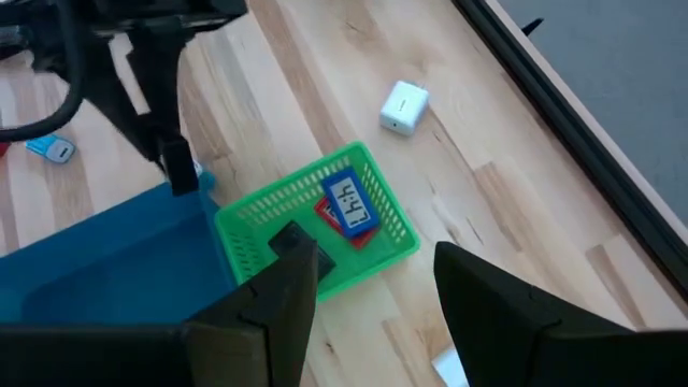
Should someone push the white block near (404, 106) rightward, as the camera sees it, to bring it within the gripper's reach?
No
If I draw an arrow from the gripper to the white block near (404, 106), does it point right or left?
Right
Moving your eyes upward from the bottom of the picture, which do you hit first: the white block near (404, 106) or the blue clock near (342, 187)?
The blue clock
